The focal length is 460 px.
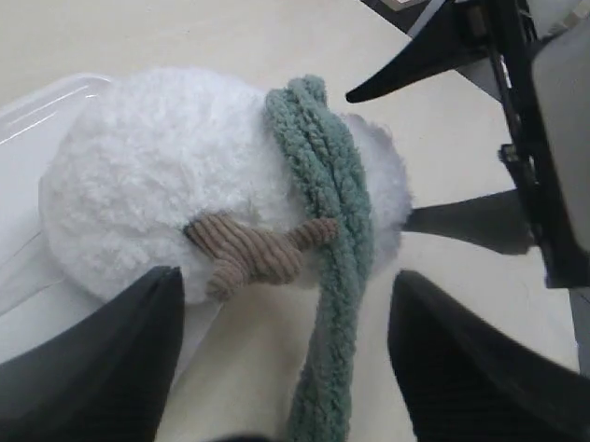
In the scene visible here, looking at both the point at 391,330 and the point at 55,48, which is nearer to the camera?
the point at 391,330

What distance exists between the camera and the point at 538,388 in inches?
2.65

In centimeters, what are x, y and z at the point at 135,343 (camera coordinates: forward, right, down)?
(8.7, -3.0, 2.3)

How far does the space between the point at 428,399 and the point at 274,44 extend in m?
0.556

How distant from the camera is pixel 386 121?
0.596m

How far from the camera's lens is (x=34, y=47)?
0.369m

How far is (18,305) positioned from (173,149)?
0.422 feet

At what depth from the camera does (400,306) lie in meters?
0.114

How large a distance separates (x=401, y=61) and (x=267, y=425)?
210 mm

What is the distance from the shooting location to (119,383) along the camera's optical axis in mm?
79

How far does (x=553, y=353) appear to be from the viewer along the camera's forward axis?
444mm

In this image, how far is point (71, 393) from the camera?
6.1cm

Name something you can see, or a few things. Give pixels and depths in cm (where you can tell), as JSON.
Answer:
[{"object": "small fluffy white plush snowman", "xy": [155, 184], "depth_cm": 19.5}, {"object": "long fuzzy grey-green knit scarf", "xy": [322, 175]}]

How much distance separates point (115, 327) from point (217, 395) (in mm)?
198

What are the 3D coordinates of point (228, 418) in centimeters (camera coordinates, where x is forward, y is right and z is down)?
(26.1, -3.7, 10.9)

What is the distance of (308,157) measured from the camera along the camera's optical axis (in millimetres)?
188

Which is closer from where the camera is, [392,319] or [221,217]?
[392,319]

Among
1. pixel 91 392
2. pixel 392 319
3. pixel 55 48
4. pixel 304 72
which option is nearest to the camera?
pixel 91 392
